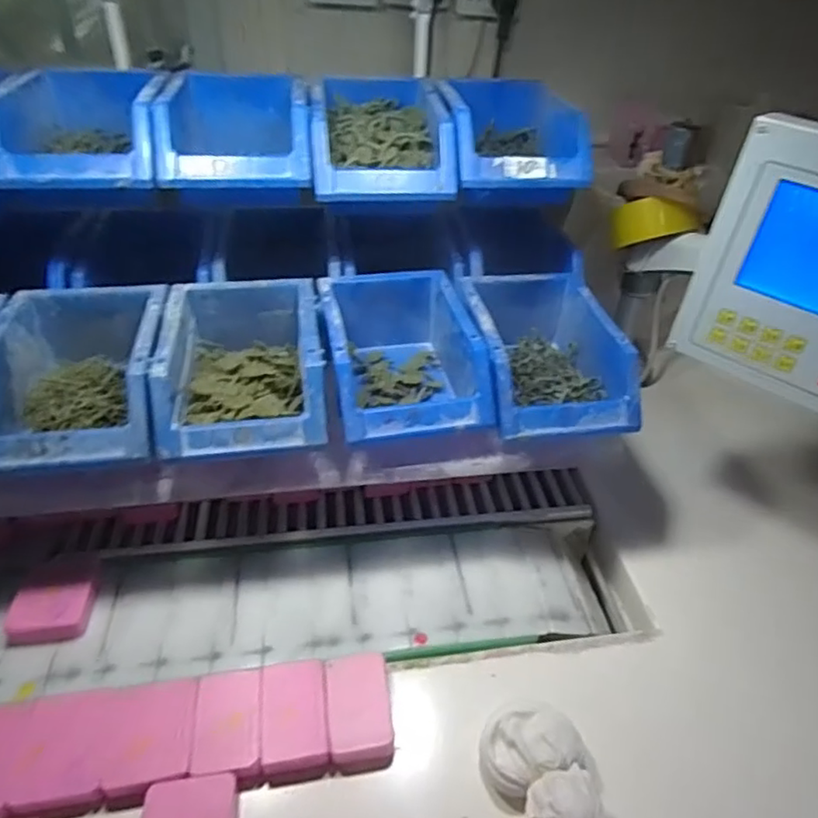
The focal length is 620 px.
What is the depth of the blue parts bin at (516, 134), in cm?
60.6
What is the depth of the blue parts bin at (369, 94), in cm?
60.0
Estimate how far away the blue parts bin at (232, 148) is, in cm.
55.8
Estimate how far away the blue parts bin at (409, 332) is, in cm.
54.5
